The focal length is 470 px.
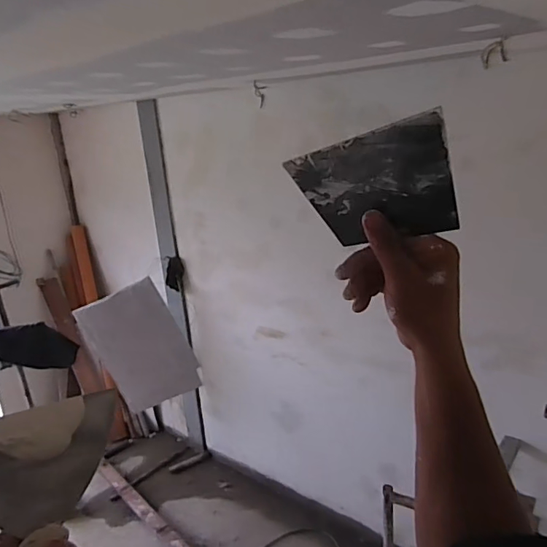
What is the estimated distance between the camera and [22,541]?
358mm

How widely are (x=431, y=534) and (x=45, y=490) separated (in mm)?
330

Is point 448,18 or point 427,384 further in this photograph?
point 448,18

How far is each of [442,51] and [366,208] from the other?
153.5cm

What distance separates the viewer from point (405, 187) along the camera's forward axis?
37.6 cm

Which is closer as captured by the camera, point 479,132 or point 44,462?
point 44,462

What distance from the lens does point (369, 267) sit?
16.91 inches

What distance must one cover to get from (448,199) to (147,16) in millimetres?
1583

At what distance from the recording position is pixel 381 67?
202.5 cm

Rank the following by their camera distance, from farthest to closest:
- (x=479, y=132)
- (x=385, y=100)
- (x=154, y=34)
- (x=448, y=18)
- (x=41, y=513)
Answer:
(x=385, y=100) > (x=479, y=132) > (x=154, y=34) > (x=448, y=18) > (x=41, y=513)

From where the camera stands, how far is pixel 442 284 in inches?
15.22

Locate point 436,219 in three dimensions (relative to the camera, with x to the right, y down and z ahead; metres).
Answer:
(0.131, -0.043, 0.378)

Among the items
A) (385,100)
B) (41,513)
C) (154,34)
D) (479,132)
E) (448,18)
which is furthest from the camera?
(385,100)

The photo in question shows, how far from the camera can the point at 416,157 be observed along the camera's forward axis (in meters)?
0.358

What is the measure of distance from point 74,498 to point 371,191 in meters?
0.349

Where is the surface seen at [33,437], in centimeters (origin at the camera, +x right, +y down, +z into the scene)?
(-19.2, 13.1, 37.8)

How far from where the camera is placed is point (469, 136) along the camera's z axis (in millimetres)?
1941

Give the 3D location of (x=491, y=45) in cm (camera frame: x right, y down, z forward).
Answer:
(70.8, -73.8, 152.9)

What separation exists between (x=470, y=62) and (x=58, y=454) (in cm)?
176.6

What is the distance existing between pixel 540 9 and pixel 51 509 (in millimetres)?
1697

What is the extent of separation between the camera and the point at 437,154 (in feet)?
1.136

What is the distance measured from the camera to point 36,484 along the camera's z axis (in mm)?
371
